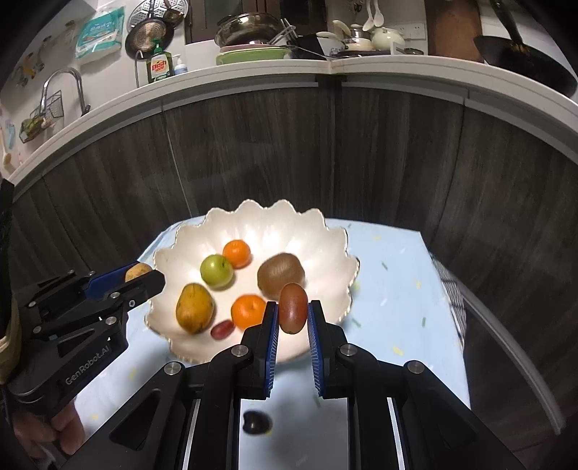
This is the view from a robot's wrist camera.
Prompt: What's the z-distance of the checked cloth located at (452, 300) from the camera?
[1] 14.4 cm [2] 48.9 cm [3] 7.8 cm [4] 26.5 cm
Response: 4

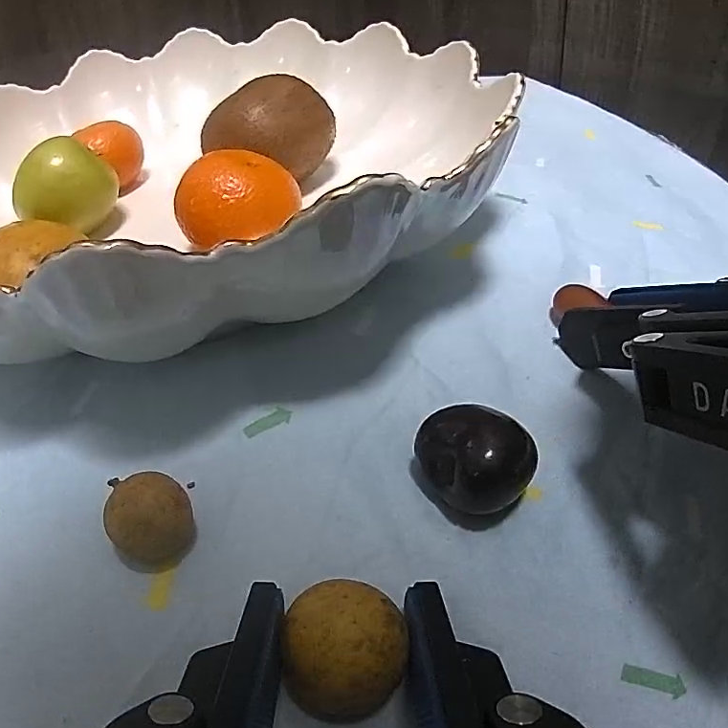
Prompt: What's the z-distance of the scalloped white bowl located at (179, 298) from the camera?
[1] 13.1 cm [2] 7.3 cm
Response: 1

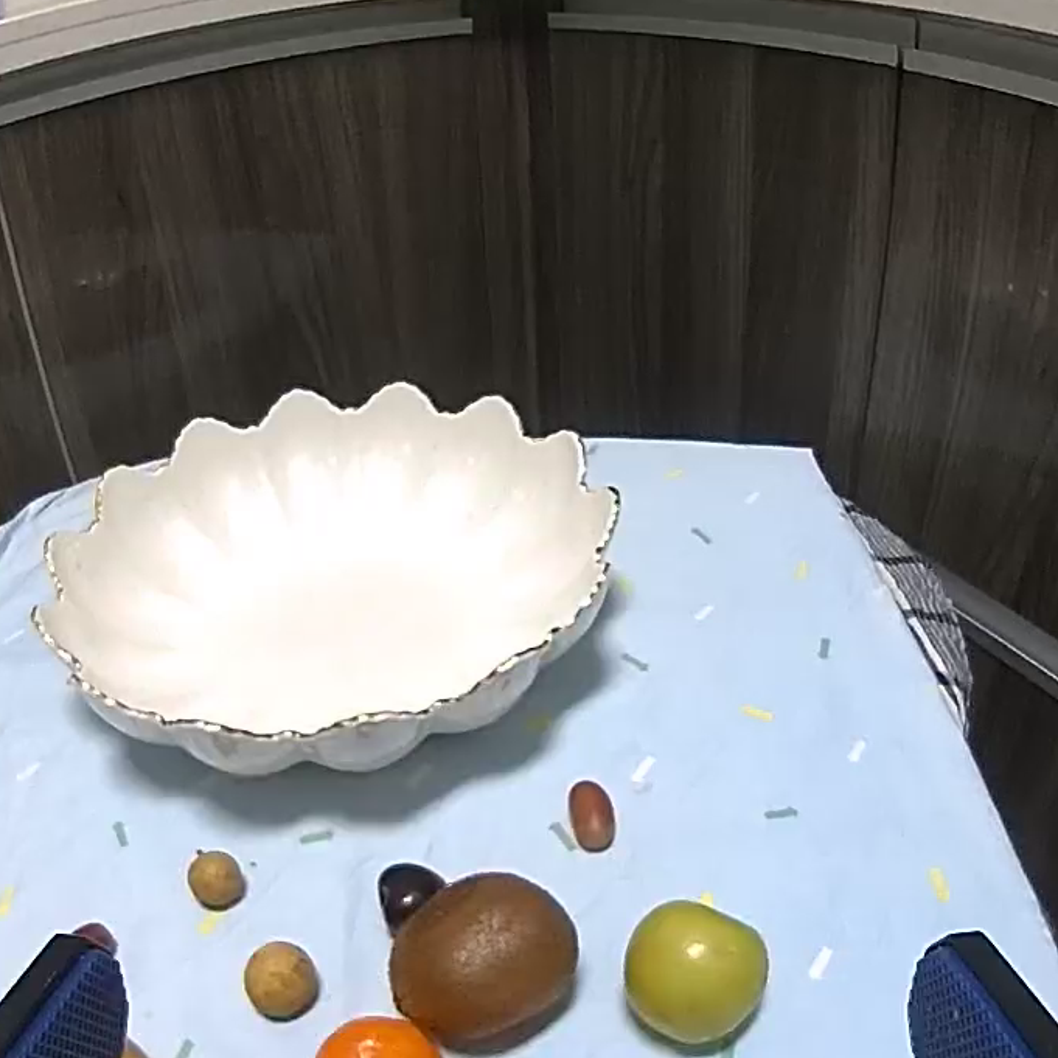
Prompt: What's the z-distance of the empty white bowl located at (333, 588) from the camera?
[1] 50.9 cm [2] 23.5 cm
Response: 1

